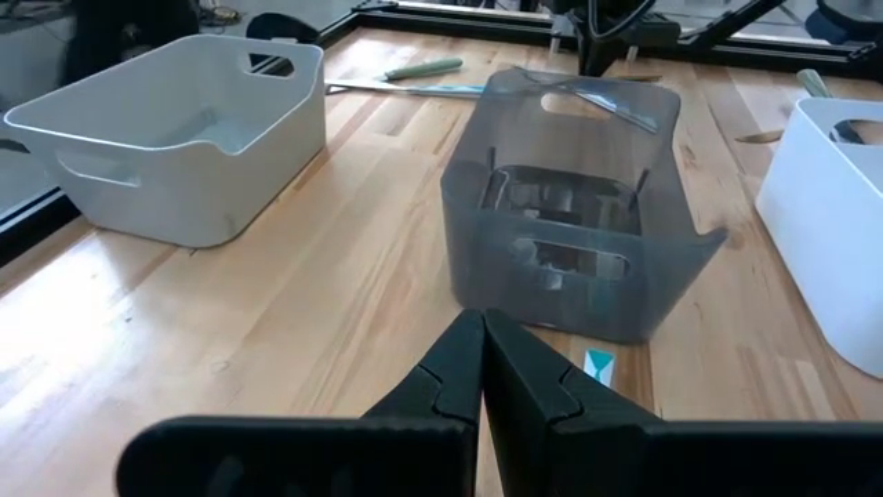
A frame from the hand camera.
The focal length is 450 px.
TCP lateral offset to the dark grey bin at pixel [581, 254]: 5.6 centimeters to the right
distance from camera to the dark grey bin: 21.7 centimeters
